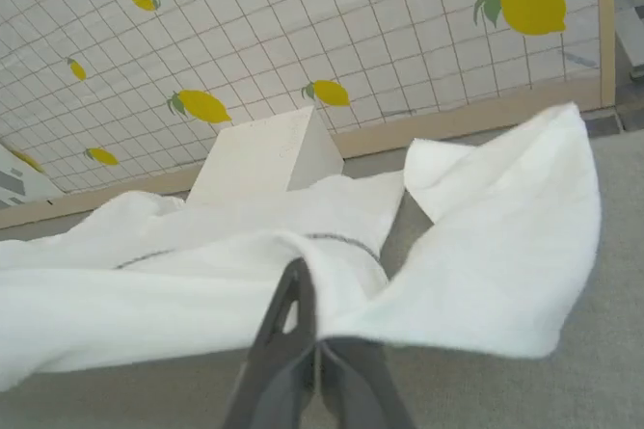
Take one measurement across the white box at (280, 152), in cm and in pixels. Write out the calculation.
Real size: about 25.7 cm
Endpoints: (200, 172), (333, 140)
Size in pixels = sqrt((333 - 200)^2 + (172 - 140)^2) = 137 px
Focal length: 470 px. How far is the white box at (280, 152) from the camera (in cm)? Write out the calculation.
Distance = focal length * real size / size in pixels = 470 * 25.7 / 137 = 88.2 cm
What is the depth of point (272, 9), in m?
0.745
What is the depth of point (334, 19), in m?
0.735
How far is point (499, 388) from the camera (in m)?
0.199
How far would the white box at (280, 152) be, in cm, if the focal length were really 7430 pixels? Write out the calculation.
Distance = focal length * real size / size in pixels = 7430 * 25.7 / 137 = 1393.8 cm
